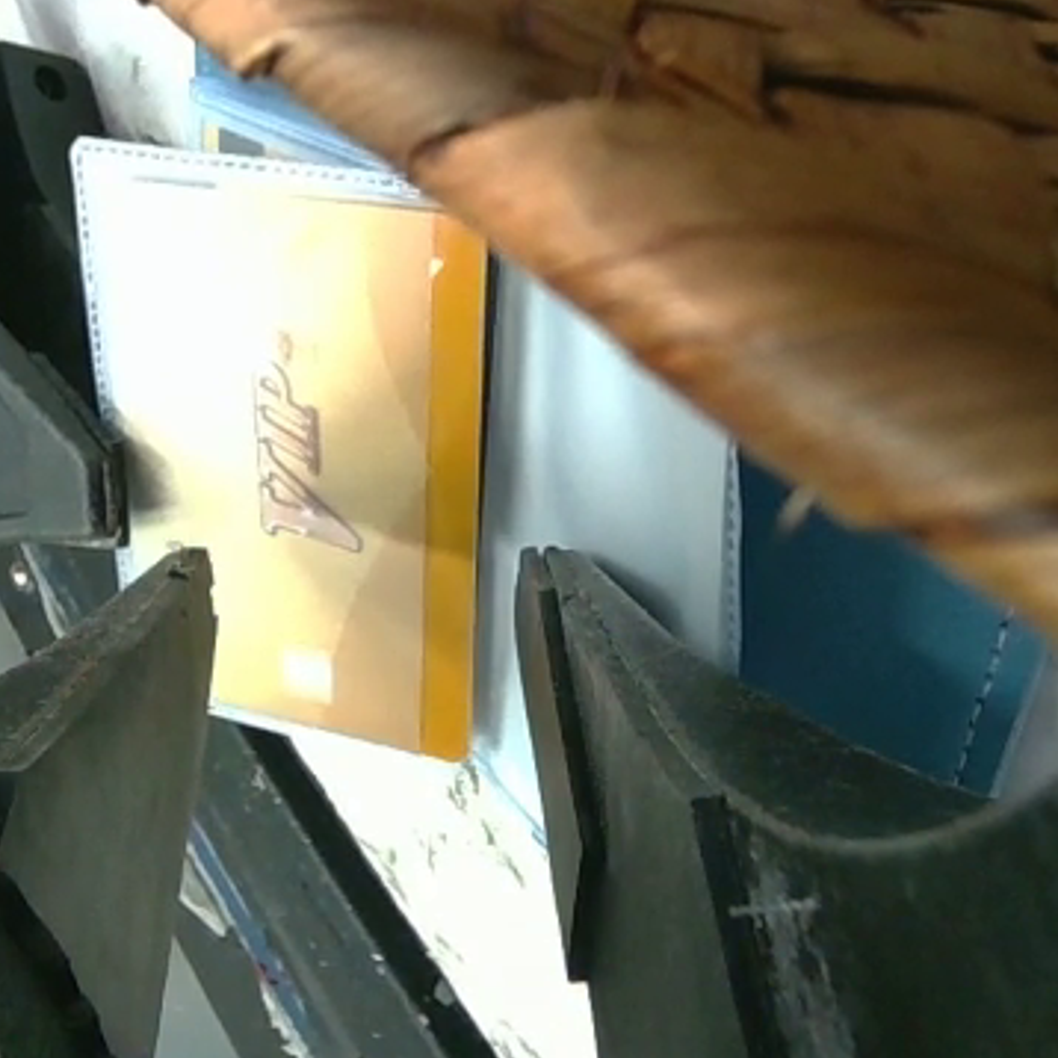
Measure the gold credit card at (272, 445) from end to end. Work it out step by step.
Actual size ~ 8.3 cm
Endpoints: (264, 716), (282, 164)
Apparent size = sqrt((282 - 264)**2 + (716 - 164)**2) = 552 px
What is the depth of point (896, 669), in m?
0.114
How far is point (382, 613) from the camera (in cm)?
16.8
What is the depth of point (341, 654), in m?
0.172
